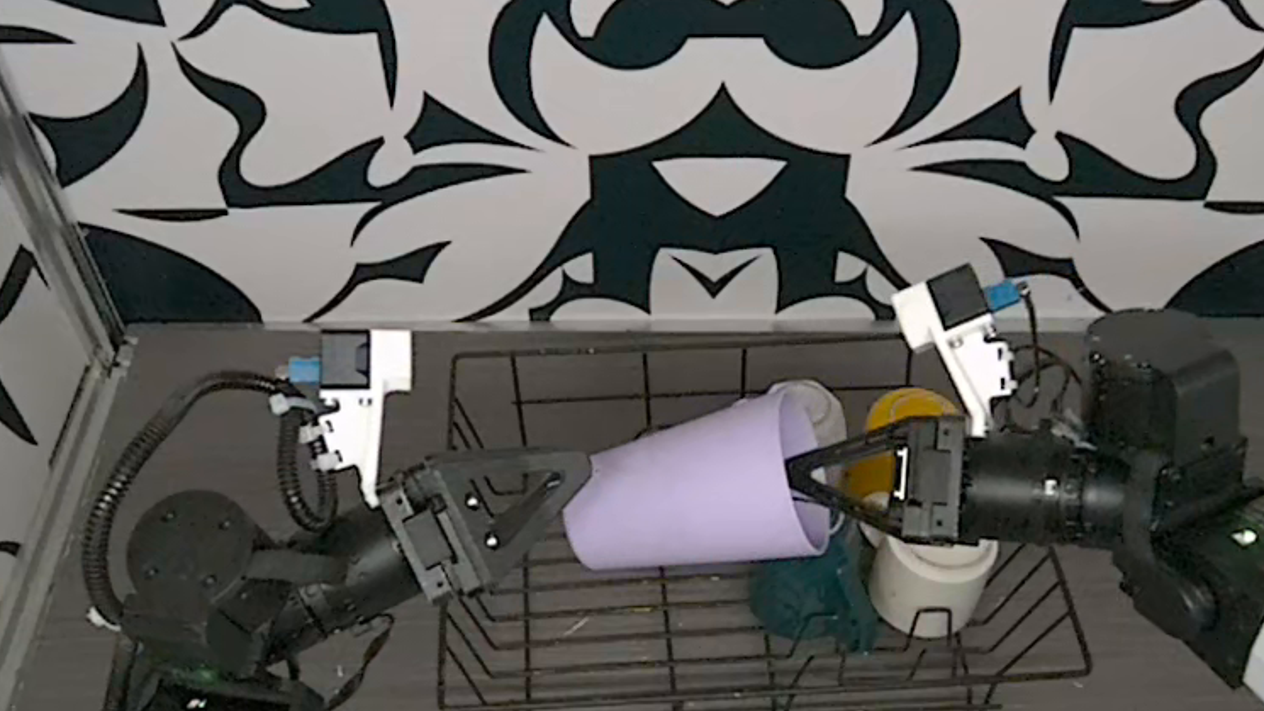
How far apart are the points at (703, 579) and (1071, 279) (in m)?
0.507
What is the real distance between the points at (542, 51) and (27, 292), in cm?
52.0
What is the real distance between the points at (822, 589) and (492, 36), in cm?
52.2
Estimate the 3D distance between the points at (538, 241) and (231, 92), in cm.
29.6
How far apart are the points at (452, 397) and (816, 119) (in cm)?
39.8
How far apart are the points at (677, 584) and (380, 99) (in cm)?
48.0
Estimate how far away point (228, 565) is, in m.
0.567
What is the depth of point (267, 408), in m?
0.642
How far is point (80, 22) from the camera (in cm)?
102.6
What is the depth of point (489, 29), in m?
1.043
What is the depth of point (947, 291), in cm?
68.2
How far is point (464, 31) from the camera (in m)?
1.041
